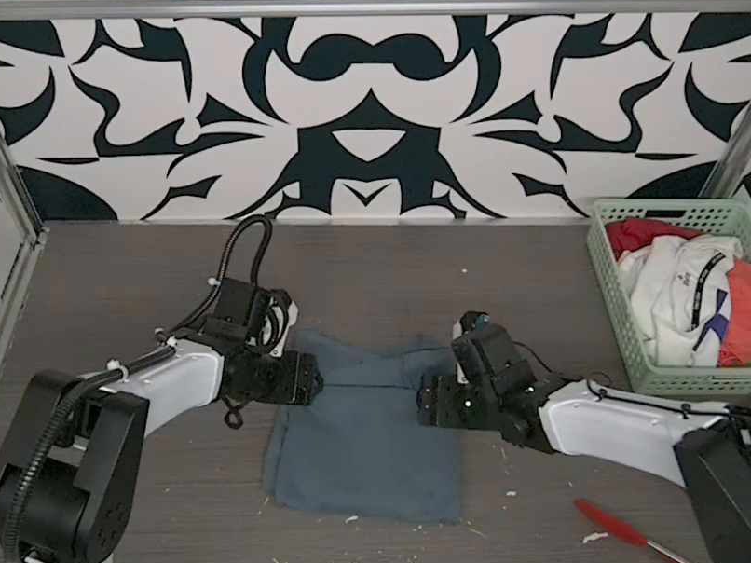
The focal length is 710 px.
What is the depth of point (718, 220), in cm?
118.3
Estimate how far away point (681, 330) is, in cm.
99.3
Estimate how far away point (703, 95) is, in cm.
109.8
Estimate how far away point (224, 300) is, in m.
0.808
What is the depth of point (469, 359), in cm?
78.1
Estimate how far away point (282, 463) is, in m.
0.922
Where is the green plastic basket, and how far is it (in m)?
(709, 268), 1.052 m
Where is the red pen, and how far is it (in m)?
(587, 508), 0.889 m
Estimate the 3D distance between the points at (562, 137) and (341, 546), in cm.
73.7
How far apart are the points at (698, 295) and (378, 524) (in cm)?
56.1
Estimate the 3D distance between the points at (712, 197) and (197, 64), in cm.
87.9
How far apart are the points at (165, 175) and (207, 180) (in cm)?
7.3
